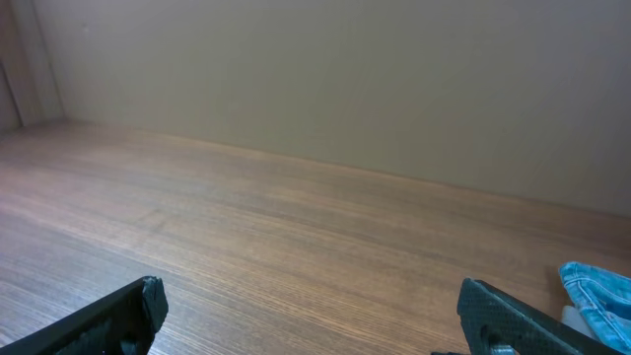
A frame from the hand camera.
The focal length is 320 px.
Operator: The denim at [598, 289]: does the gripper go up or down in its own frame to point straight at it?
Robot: Down.
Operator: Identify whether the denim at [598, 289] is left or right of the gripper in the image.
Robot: Right.
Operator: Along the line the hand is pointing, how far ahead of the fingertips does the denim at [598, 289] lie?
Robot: 177 mm.
